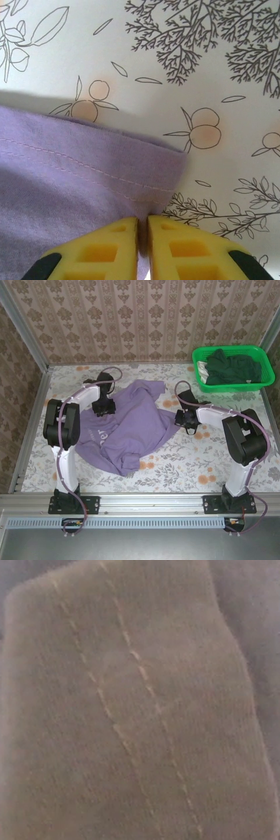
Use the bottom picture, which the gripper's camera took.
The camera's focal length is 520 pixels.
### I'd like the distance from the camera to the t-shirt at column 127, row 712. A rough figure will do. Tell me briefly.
3 in from the camera.

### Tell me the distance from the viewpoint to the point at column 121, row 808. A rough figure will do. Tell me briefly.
I'd say 3 in.

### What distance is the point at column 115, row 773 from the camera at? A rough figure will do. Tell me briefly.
Roughly 3 in from the viewpoint.

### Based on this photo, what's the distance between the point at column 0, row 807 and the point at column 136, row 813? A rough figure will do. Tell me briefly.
Approximately 1 in.

